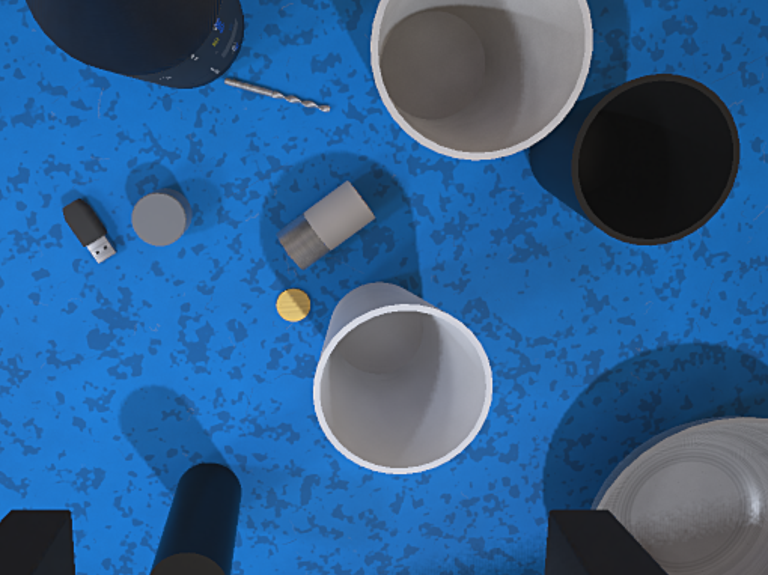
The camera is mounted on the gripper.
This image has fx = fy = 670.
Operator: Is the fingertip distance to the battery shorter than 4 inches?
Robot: no
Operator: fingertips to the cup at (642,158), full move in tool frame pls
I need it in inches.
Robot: right: 7.0 inches, up: 2.0 inches, forward: 10.5 inches
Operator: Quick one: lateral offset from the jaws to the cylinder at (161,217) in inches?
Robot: left: 3.2 inches
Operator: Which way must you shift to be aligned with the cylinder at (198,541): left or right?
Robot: left
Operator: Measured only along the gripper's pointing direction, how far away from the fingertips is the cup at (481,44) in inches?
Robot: 11.2 inches
